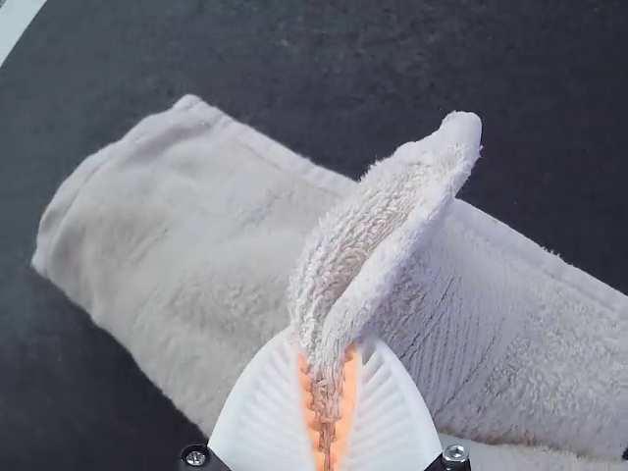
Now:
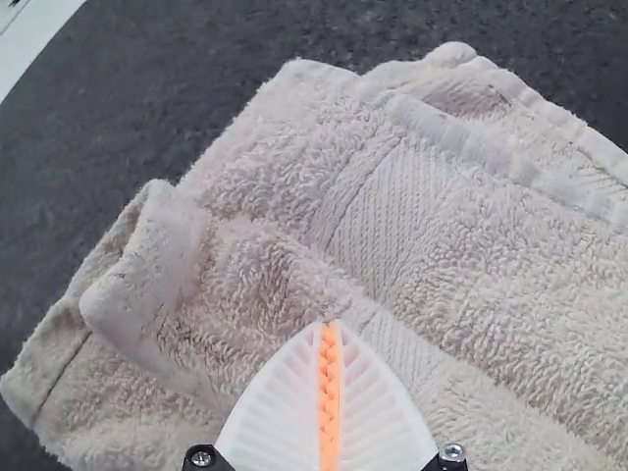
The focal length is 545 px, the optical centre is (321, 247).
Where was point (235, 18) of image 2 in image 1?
[85, 88]
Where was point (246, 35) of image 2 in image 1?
[91, 101]
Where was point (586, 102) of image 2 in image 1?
[264, 108]
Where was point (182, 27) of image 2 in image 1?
[55, 98]
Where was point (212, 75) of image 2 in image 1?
[75, 131]
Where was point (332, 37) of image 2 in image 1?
[135, 96]
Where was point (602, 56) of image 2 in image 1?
[281, 73]
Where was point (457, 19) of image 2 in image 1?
[200, 69]
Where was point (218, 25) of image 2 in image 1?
[76, 94]
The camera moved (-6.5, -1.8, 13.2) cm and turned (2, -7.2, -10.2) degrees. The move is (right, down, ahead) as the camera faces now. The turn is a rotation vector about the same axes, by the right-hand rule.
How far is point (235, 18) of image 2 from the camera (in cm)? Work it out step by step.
In image 1: (85, 88)
Lens distortion: too large to triangulate
Estimated depth ~ 23.8 cm
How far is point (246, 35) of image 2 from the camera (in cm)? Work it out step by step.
In image 1: (91, 101)
Lens distortion: too large to triangulate
Estimated depth ~ 22.7 cm
